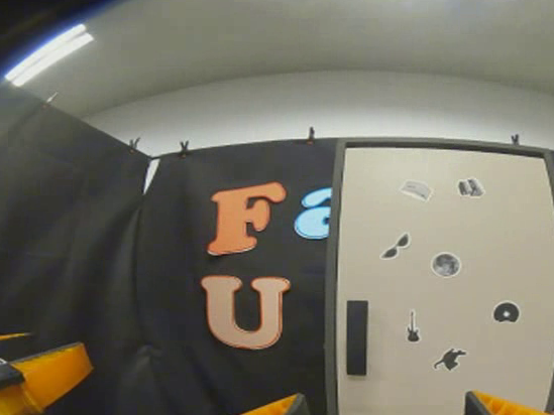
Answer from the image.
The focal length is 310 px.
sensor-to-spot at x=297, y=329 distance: 0.955 m.
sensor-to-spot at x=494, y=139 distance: 1.233 m.
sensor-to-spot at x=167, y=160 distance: 1.278 m.
